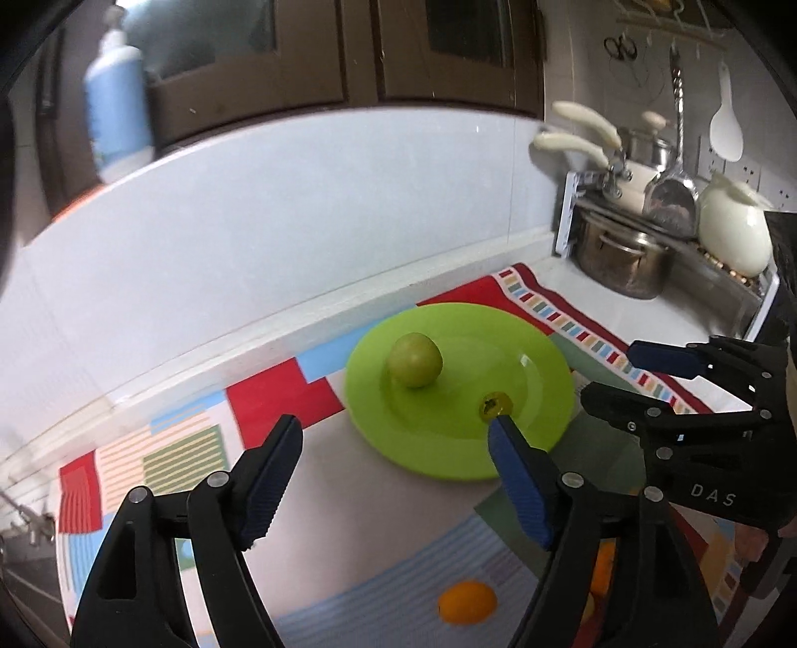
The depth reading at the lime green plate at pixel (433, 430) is 25.2 cm.
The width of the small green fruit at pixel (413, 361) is 4.8 cm.
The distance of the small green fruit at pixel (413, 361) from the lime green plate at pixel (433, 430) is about 6.2 cm.
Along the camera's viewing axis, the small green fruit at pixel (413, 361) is 25.9 cm out.
